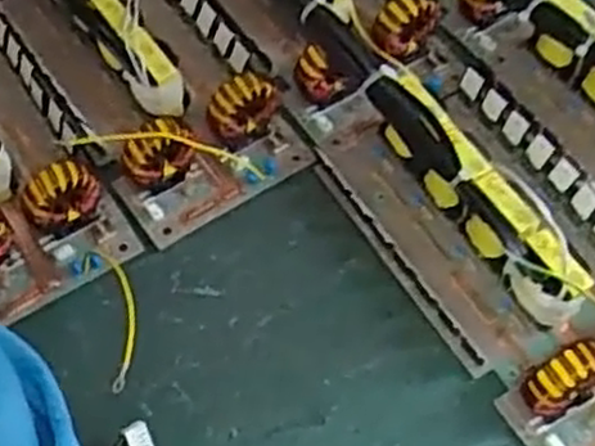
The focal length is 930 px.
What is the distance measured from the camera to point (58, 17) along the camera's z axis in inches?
28.78

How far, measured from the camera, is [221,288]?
2.002ft

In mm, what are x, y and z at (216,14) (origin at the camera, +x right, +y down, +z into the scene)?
(-60, -154, 692)

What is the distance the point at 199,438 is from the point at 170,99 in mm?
236

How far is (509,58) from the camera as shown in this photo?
2.335ft

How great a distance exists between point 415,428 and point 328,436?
0.05m

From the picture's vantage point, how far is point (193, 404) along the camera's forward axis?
562mm

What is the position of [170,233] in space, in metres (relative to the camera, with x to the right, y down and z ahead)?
(-0.086, 0.007, 0.625)

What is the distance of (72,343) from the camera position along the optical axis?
0.58m

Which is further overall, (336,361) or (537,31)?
(537,31)

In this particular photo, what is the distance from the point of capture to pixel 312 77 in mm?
661

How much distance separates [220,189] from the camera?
0.65 m

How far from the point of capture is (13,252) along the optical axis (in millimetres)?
603

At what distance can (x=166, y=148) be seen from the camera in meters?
0.61

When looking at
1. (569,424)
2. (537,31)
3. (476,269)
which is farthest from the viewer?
(537,31)

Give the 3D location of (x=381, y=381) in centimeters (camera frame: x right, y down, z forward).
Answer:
(5.1, 9.8, 57.9)

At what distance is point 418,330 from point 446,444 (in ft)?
0.24

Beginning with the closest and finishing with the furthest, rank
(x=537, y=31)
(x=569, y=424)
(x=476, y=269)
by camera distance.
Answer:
(x=569, y=424) → (x=476, y=269) → (x=537, y=31)

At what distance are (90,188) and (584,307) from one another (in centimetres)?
31.6

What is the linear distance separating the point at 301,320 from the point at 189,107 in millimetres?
192

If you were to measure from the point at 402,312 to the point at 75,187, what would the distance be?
226mm

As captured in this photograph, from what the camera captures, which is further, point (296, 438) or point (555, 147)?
point (555, 147)

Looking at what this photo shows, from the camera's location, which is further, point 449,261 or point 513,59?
point 513,59
